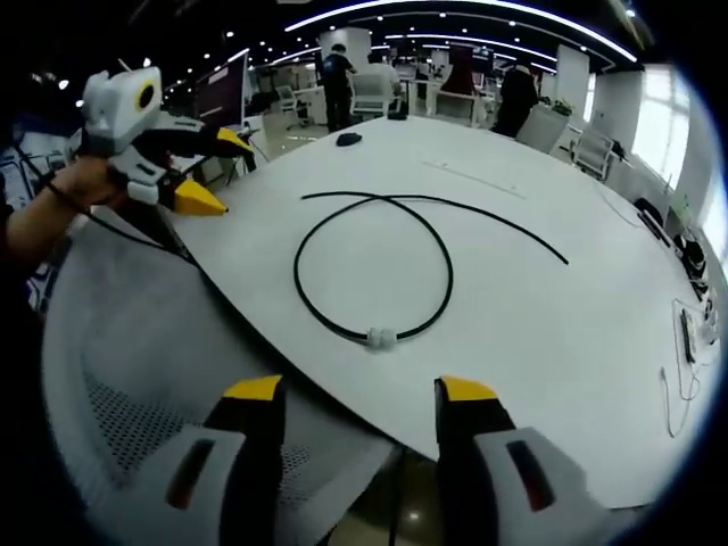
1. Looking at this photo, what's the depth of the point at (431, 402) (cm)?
22.0 cm.
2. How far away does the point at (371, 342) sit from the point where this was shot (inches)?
10.5 in.
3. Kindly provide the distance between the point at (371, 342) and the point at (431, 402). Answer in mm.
96 mm.
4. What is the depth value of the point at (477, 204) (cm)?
44.9 cm.
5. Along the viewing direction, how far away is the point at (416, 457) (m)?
0.187 m.
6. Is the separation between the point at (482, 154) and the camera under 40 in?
Yes.
